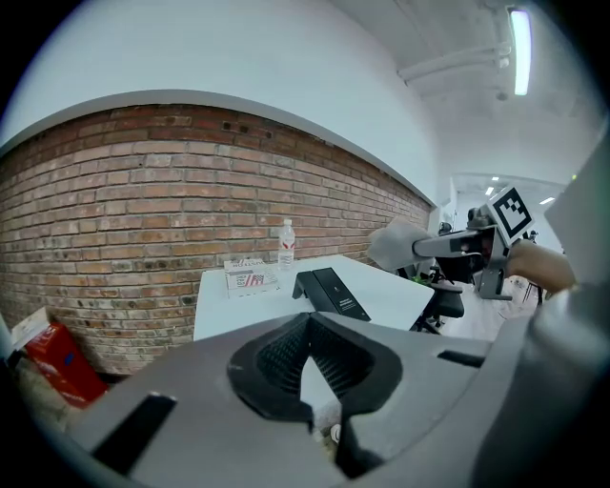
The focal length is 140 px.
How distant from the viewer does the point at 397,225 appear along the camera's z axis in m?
0.229

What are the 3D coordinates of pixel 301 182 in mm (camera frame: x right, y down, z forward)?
(-24, -318, 719)

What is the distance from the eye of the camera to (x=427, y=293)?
46.5cm

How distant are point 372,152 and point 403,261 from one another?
2.820 feet

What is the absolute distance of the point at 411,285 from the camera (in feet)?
1.775

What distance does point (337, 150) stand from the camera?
2.624 feet

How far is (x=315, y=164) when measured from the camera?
0.741m

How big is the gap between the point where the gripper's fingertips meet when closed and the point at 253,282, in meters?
0.377

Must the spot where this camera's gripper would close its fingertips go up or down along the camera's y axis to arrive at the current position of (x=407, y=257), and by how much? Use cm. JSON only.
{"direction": "up", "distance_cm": 2.8}

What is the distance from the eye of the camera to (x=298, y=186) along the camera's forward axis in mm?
714

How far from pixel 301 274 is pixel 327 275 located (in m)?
0.076

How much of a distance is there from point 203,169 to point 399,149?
1404mm

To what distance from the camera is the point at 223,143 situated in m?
0.483

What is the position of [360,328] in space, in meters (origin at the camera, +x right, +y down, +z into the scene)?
(0.034, 0.053, 0.079)

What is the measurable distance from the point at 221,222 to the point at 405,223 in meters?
0.626

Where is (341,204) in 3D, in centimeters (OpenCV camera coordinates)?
(22.8, -25.1, 89.8)

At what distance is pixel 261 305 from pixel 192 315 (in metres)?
0.468

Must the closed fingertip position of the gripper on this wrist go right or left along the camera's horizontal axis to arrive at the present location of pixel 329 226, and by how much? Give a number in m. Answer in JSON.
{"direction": "right", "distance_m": 0.134}

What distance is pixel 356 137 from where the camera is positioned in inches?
27.03

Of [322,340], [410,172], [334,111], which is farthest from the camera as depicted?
[410,172]

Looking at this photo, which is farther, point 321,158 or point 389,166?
point 389,166

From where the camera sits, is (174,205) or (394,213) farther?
(394,213)

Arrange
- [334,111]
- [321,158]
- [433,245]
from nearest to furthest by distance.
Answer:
[433,245] < [334,111] < [321,158]

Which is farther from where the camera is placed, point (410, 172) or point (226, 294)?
point (410, 172)

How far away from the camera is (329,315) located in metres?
0.101

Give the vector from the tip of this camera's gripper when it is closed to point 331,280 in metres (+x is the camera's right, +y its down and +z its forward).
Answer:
(0.061, 0.050, 0.278)

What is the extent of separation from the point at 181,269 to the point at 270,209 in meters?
0.476
